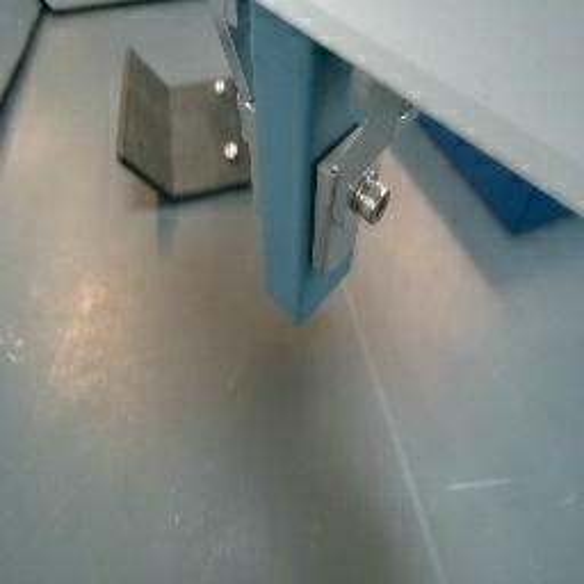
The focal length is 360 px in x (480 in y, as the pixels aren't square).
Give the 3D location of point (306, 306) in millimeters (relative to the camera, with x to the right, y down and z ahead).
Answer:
(10, 5, 166)

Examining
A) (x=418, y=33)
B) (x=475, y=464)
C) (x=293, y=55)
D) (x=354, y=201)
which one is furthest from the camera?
(x=475, y=464)

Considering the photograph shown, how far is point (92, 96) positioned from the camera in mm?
332

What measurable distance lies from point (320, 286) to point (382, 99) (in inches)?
3.13

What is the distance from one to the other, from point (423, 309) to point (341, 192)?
11.6 centimetres

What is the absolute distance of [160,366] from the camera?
0.194m

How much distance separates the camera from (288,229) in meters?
0.138

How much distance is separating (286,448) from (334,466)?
2.4 cm

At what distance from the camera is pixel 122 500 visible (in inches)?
6.33

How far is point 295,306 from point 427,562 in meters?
0.098

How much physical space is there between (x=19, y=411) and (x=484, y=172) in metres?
0.307

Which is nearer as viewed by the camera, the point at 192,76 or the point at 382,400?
the point at 382,400

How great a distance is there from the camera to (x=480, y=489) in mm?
161

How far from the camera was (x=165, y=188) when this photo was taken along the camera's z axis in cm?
24.8

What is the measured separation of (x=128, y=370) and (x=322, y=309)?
0.367ft

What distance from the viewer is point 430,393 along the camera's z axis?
0.605ft

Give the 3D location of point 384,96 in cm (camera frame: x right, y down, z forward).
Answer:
(2.7, -4.0, 9.7)

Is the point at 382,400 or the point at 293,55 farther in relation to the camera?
the point at 382,400

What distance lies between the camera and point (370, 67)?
73mm

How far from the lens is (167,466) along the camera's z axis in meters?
0.168

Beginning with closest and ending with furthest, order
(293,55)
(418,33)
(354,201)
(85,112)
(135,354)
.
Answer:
(418,33), (293,55), (354,201), (135,354), (85,112)

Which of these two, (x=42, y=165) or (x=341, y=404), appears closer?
(x=341, y=404)

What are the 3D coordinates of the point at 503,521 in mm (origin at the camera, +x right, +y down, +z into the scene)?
(96, 76, 155)
